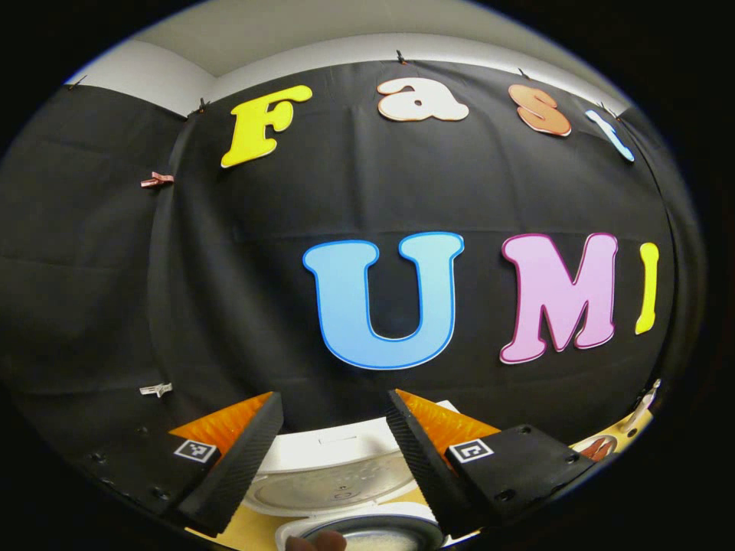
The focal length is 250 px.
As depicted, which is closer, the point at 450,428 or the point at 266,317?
the point at 450,428

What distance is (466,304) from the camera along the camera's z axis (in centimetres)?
45.2

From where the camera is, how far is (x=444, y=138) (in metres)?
0.468

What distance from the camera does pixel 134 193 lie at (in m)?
0.436

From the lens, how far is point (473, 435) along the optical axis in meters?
0.079

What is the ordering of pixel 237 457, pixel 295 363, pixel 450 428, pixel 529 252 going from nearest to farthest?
pixel 237 457, pixel 450 428, pixel 529 252, pixel 295 363

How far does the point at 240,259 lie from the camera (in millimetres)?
508

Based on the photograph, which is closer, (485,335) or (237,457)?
(237,457)

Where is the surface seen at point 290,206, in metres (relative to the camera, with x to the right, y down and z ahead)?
(-0.166, -0.176, 0.504)

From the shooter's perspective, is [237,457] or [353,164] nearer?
[237,457]

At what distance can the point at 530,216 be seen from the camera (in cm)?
42.9

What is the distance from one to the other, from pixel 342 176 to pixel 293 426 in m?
0.684

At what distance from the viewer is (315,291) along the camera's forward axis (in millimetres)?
492

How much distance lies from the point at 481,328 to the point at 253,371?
1.686 feet

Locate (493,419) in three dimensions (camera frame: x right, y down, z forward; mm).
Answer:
(309, 366, 416)

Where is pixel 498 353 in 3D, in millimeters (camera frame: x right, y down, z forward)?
(279, 177, 434)

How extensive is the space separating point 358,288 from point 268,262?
209mm

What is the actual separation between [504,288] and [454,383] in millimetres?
240

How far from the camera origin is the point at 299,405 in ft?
1.574

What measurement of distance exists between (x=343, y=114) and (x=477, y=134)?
13.38 inches

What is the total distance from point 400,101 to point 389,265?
496 millimetres

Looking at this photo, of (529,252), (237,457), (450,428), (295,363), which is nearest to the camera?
(237,457)

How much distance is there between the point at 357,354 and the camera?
1.551 feet
